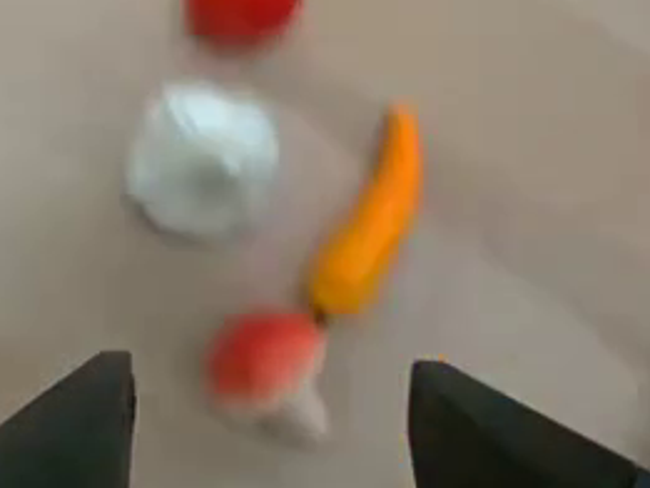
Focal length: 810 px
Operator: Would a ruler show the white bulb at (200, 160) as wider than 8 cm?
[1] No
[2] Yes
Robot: [1] No
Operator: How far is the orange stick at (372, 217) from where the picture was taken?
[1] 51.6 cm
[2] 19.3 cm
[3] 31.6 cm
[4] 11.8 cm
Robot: [2] 19.3 cm
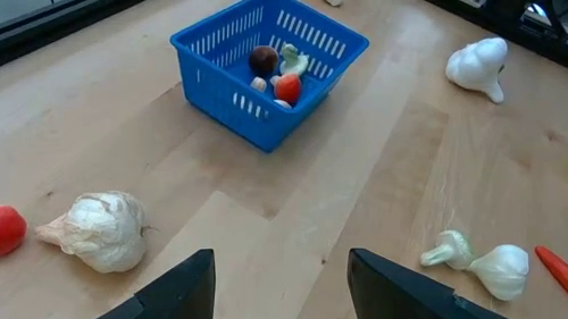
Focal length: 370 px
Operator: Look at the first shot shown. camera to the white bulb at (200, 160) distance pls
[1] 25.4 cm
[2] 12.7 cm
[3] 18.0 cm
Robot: [3] 18.0 cm
